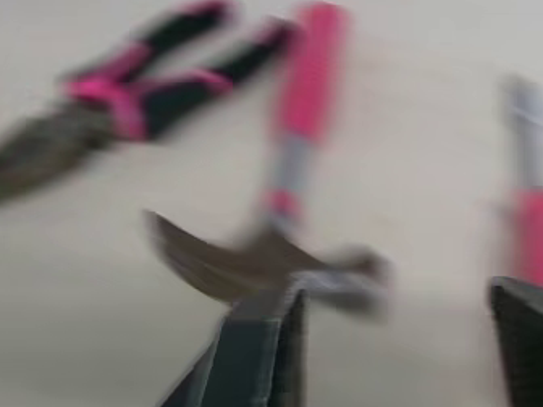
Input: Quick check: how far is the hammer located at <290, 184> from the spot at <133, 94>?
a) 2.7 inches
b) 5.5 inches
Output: a) 2.7 inches
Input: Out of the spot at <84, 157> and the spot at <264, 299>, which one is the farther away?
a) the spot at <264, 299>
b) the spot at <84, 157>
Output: b) the spot at <84, 157>
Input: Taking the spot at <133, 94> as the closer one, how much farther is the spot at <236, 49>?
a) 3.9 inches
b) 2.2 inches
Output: b) 2.2 inches
